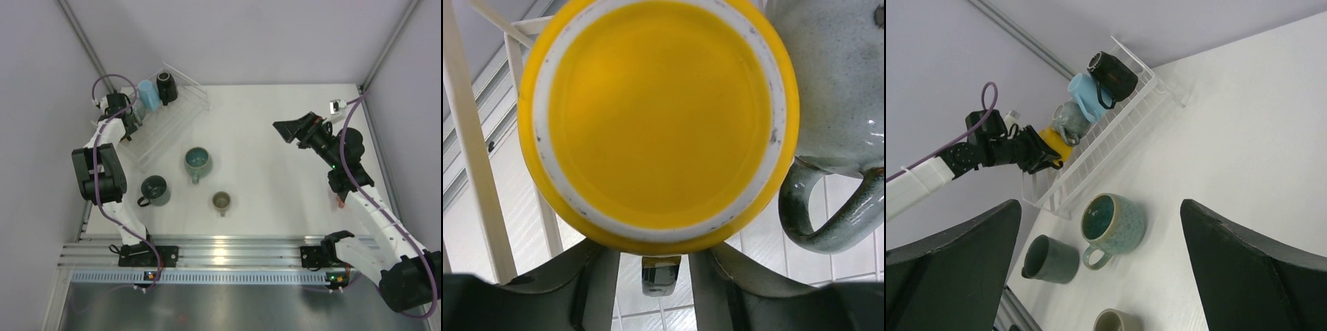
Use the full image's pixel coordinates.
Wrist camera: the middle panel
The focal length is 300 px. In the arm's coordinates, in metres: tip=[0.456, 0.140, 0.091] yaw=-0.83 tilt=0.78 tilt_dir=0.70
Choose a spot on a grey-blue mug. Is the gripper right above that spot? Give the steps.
Grey-blue mug: at (840, 77)
Going straight down, the gripper lands at: (653, 224)
Gap right in the image ≈ 0.053 m
Gap up in the image ≈ 0.055 m
Image right, in the arm's axes = (cos(yaw), sin(yaw)) = (cos(-0.83), sin(-0.83)) = (0.675, -0.738)
Image up, in the arm's axes = (-sin(yaw), cos(yaw)) = (0.738, 0.675)
Move = gap right * image right + gap up * image up = 0.053 * (0.675, -0.738) + 0.055 * (0.738, 0.675) = (0.076, -0.002) m
New position = tip + move = (0.456, 0.140) + (0.076, -0.002) = (0.532, 0.138) m
Length of the move = sqrt(0.076^2 + (-0.002)^2) = 0.076 m
Lined up (within 0.02 m)? 0.076 >= 0.02, so no
